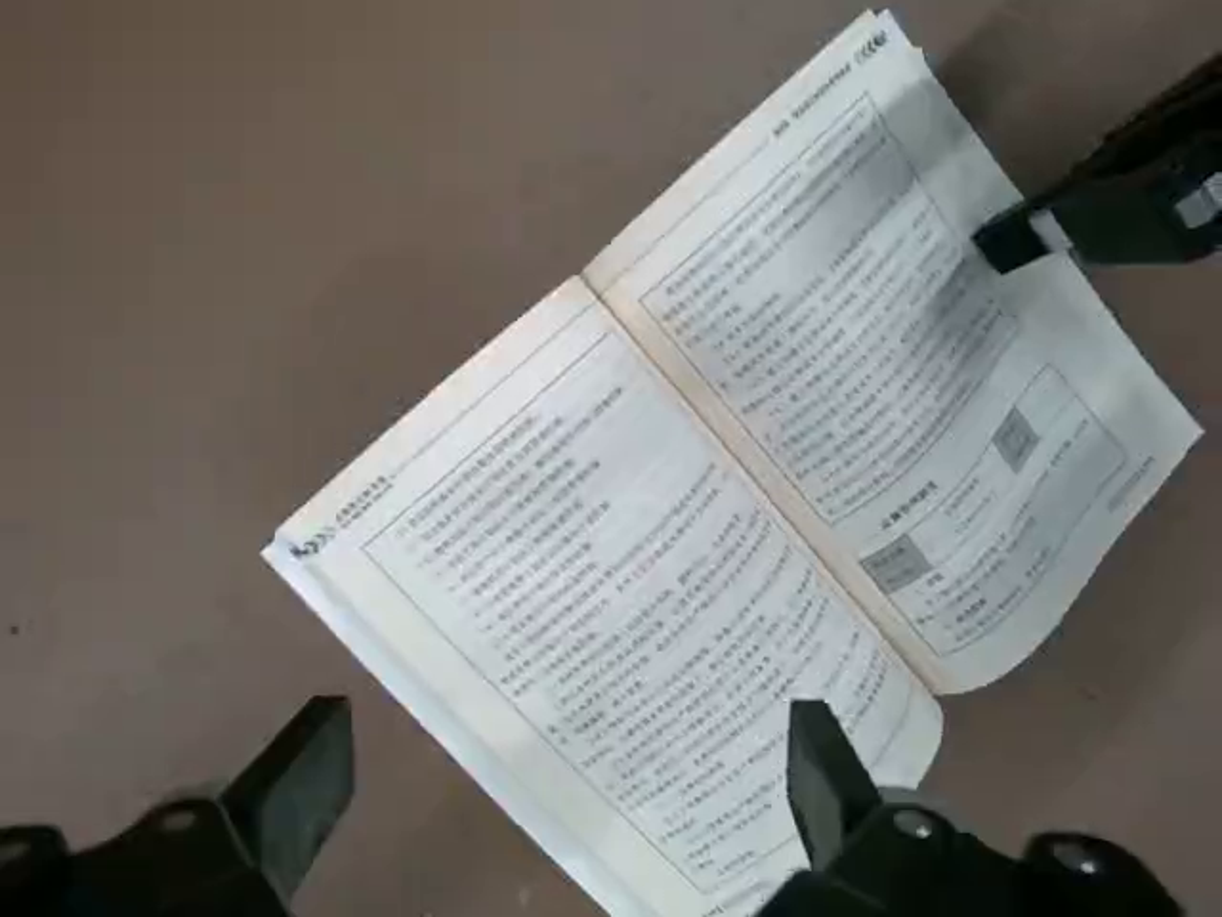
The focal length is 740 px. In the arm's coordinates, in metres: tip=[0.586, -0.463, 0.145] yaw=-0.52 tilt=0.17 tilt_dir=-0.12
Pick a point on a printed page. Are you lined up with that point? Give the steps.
Printed page: pixel (548, 562)
Going straight down, the gripper lands at: (547, 593)
Error right in the picture ≈ 0.000 m
Error up in the picture ≈ 0.012 m
Picture right, in the arm's axes = (cos(yaw), sin(yaw)) = (cos(-0.52), sin(-0.52)) = (0.868, -0.497)
Picture up, in the arm's axes = (-sin(yaw), cos(yaw)) = (0.497, 0.868)
Move = error right × picture right + error up × picture up = 0.000 × (0.868, -0.497) + 0.012 × (0.497, 0.868) = (0.006, 0.010) m
Goal = tip + move = (0.586, -0.463) + (0.006, 0.010) = (0.592, -0.453) m
Length of the move = √(0.006² + 0.010²) = 0.012 m
Lined up (within 0.02 m)? 0.012 < 0.02, so yes
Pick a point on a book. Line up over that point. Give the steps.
Book: pixel (791, 453)
Going straight down, the gripper lands at: (547, 593)
Error right in the picture ≈ 0.096 m
Error up in the picture ≈ 0.048 m
Picture right, in the arm's axes = (cos(yaw), sin(yaw)) = (cos(-0.52), sin(-0.52)) = (0.868, -0.497)
Picture up, in the arm's axes = (-sin(yaw), cos(yaw)) = (0.497, 0.868)
Move = error right × picture right + error up × picture up = 0.096 × (0.868, -0.497) + 0.048 × (0.497, 0.868) = (0.107, -0.006) m
Goal = tip + move = (0.586, -0.463) + (0.107, -0.006) = (0.693, -0.469) m
Length of the move = √(0.107² + (-0.006)²) = 0.107 m
Already lined up (within 0.02 m)? 0.107 ≥ 0.02, so no
